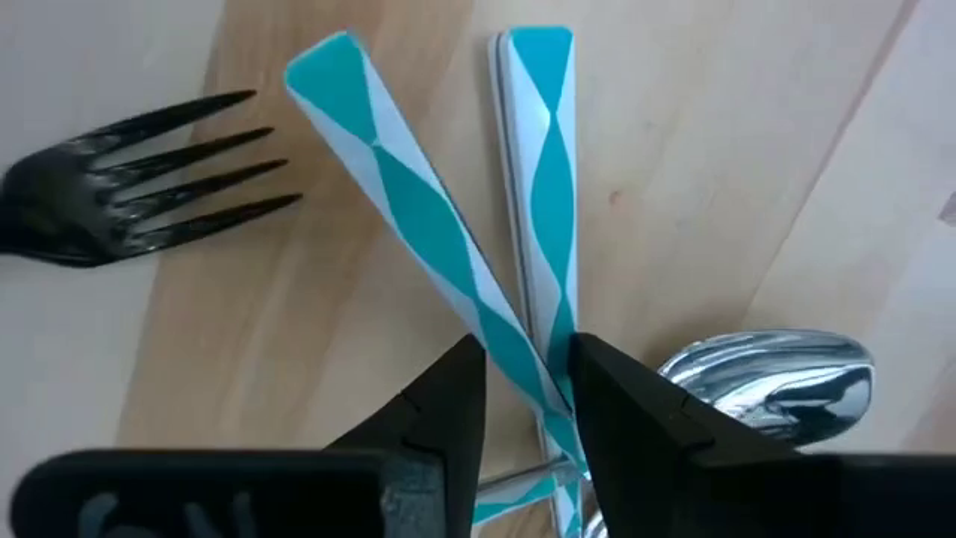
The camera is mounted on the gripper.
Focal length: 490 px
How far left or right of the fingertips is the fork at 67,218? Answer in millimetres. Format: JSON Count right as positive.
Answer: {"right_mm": -82}
